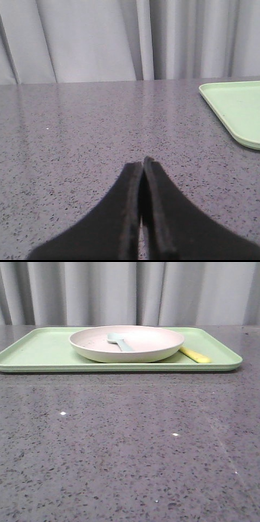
shallower of the light-green tray at (255,111) and the point at (65,214):
the point at (65,214)
depth reading for the point at (29,172):
294 mm
the point at (28,203) depth from viewpoint:
248 mm
the point at (88,188) distance from lens:
263 mm
dist the point at (43,208) to the point at (227,34):
558 mm
